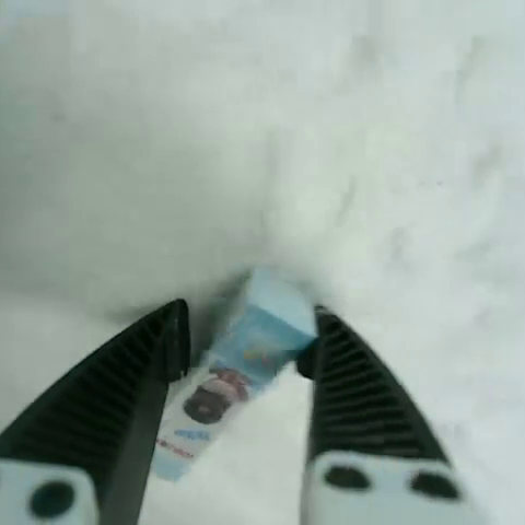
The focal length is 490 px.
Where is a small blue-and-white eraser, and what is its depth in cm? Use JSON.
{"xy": [236, 361], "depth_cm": 12.9}
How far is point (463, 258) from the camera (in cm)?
14.5
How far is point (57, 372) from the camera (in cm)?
16.2
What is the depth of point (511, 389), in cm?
16.8
